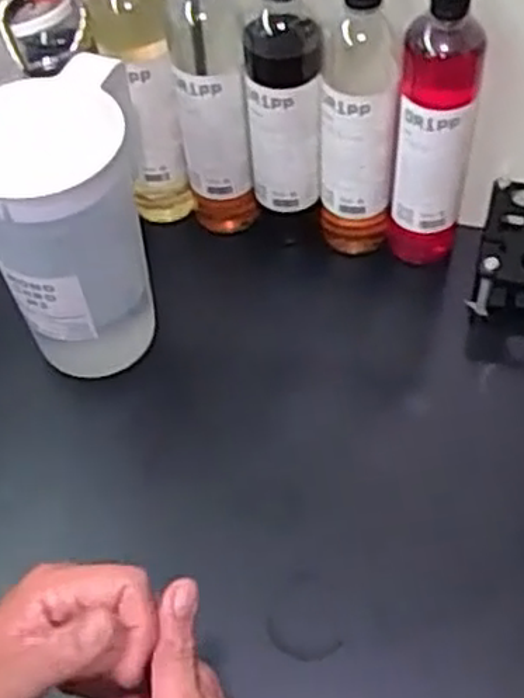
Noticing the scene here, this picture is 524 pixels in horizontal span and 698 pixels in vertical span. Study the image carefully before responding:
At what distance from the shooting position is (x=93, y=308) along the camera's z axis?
0.706 meters

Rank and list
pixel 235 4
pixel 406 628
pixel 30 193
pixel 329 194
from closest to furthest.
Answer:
pixel 30 193 < pixel 406 628 < pixel 235 4 < pixel 329 194

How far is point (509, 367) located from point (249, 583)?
0.983 ft

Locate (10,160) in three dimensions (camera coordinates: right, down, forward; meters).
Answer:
(-0.170, -0.128, 0.612)

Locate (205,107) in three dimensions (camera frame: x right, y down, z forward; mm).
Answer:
(-48, -209, 771)

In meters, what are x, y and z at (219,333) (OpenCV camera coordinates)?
(-0.038, -0.014, 0.821)

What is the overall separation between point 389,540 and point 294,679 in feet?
0.418

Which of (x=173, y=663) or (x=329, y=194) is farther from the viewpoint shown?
(x=329, y=194)

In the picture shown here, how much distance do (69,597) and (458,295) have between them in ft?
1.637

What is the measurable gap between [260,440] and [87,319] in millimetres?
171

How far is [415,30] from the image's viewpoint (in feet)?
2.221

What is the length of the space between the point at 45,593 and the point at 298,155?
18.53 inches

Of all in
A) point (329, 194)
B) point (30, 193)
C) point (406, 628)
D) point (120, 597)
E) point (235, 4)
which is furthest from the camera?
point (329, 194)

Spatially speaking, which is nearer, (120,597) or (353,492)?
(120,597)

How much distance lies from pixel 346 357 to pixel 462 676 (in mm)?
281

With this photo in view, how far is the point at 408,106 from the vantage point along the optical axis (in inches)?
28.16

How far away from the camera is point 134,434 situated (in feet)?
2.484

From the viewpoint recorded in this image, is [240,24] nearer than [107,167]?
No

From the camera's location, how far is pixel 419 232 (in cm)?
85.3

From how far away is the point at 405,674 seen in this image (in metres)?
0.637

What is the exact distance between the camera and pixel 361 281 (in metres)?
0.857

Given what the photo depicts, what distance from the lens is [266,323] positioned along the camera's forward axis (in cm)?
82.2

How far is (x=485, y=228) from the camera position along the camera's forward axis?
0.861 meters
